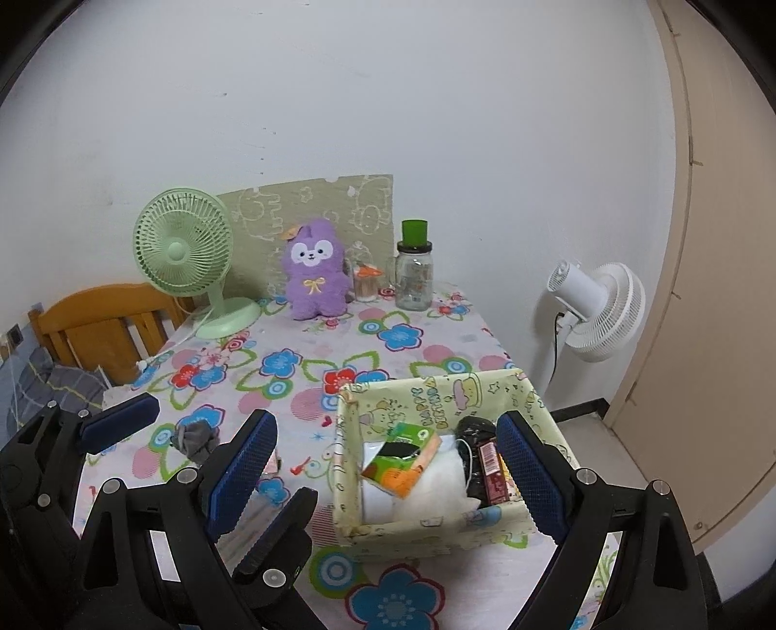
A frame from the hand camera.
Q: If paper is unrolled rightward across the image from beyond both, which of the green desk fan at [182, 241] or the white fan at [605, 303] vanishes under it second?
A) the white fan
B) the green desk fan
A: A
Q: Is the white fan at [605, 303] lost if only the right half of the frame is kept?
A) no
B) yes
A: A
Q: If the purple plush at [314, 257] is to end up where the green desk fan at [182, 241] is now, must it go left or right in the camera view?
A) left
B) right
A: A
